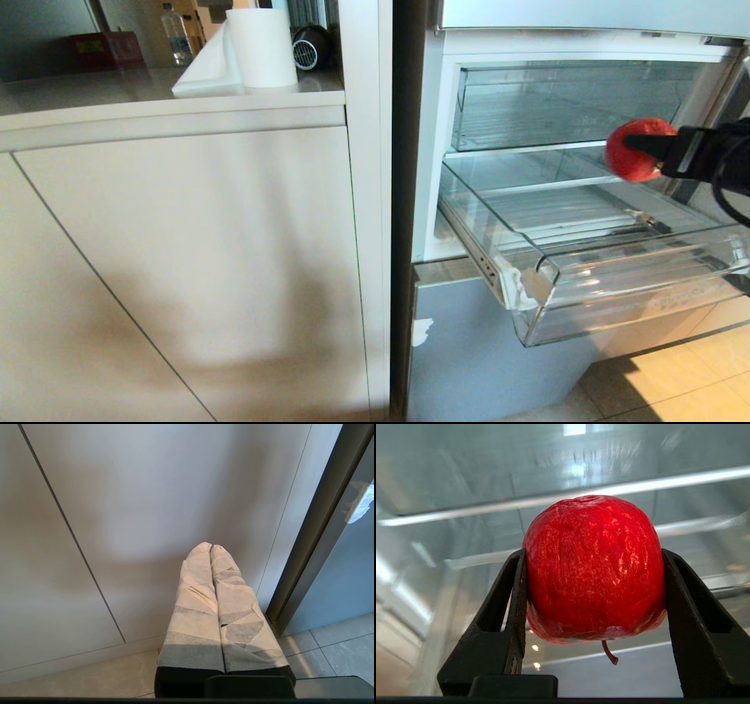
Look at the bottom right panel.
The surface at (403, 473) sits 22.4 centimeters from the camera.
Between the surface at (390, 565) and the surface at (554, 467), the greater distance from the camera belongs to the surface at (390, 565).
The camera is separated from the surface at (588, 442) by 21.8 centimeters.
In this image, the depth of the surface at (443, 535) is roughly 30.1 centimeters.
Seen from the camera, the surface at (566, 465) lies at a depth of 23.0 centimeters.
